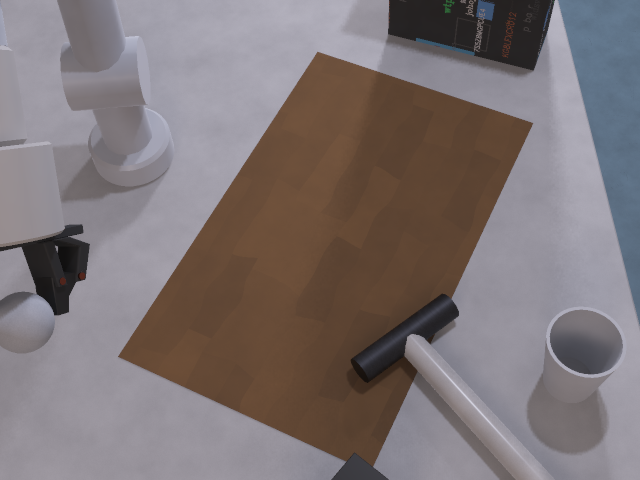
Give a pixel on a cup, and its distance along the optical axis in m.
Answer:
(581,352), 0.842 m

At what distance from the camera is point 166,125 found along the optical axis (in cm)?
98.7

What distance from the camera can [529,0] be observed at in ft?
3.182

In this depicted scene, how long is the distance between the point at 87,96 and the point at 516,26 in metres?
0.466

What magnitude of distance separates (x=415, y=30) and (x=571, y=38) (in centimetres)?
114.2

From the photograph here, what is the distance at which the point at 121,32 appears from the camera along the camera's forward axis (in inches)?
33.81

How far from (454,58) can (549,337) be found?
0.410 metres

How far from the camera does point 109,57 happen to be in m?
0.857

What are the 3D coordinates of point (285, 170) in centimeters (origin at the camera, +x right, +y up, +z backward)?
(-3.7, 7.5, -98.8)

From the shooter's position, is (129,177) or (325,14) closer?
(129,177)

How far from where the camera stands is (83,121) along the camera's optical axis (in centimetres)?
103.7

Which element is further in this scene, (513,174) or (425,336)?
(513,174)

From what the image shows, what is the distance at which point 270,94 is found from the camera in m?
1.048

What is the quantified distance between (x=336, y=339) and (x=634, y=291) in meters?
1.035

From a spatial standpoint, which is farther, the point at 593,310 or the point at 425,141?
the point at 425,141

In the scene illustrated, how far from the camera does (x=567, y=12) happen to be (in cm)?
213.4

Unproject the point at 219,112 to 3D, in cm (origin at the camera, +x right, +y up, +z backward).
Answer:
(-11.3, 14.4, -103.6)

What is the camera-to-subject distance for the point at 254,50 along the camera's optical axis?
108.5 centimetres
